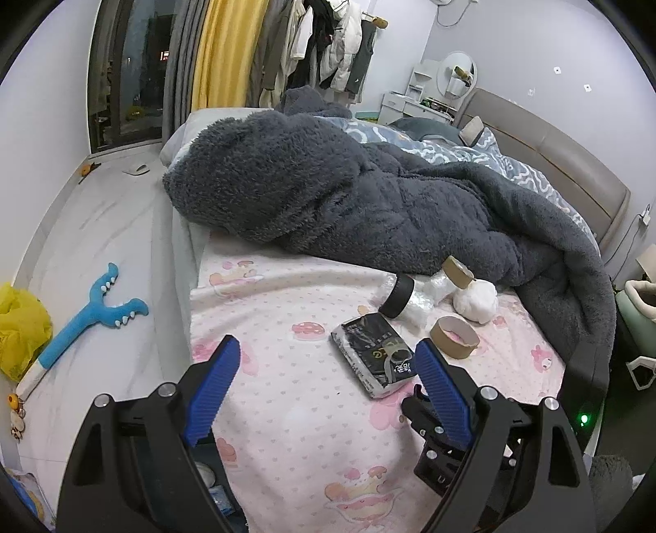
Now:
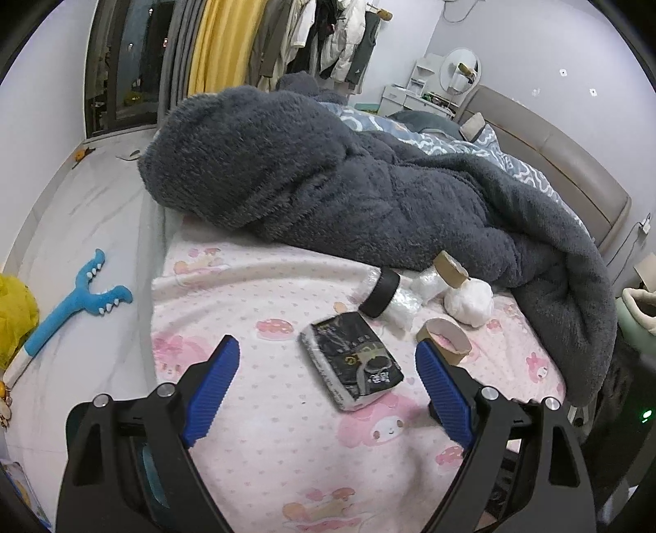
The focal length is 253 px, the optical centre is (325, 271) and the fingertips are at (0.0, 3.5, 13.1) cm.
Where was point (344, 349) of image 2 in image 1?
[370, 345]
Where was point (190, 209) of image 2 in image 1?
[221, 225]
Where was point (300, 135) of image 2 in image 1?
[322, 157]
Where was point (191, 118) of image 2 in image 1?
[223, 142]
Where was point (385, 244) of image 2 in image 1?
[399, 252]
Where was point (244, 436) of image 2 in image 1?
[287, 425]
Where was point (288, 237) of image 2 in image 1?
[313, 248]
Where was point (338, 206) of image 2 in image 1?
[356, 219]
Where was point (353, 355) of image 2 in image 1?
[379, 350]
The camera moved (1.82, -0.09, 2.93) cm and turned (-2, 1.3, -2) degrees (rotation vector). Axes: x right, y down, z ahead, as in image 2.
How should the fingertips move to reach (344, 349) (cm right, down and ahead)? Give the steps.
Match in image 1: (370, 345)
Lens distortion: too large to triangulate
Depth: about 17.9 cm
Right of the camera: about 1.3 cm
Down from the camera: about 5.7 cm
Offset = (right, down, depth) - fingertips = (1.3, 5.7, 17.9) - (0.0, 3.5, 13.1) = (1.3, 2.2, 4.8) cm
Between the fingers? no
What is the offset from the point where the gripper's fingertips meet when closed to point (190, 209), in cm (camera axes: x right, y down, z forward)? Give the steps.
Match in image 1: (221, 225)
Lens distortion: too large to triangulate
Depth: about 22.1 cm
Right of the camera: about -13.5 cm
Down from the camera: about -6.2 cm
Offset = (right, down, depth) - fingertips = (-13.5, -6.2, 22.1) - (0.0, 3.5, 13.1) = (-13.5, -9.7, 9.0) cm
Between the fingers? no
